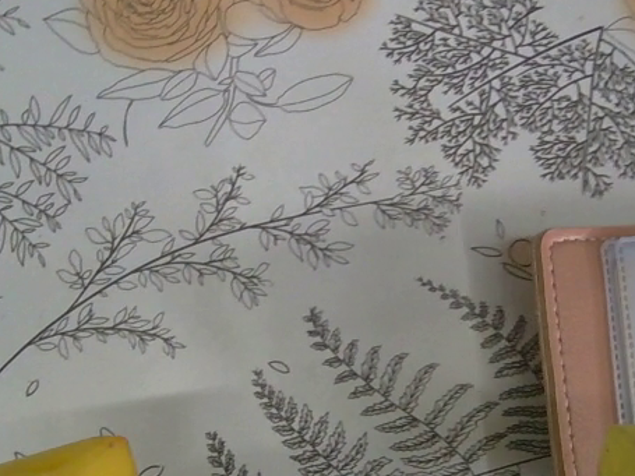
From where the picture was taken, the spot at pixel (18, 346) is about 13.3 cm away.
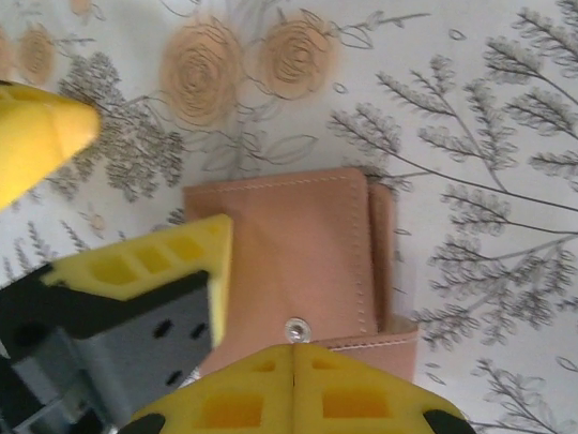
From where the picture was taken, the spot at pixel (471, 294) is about 12.7 cm away.
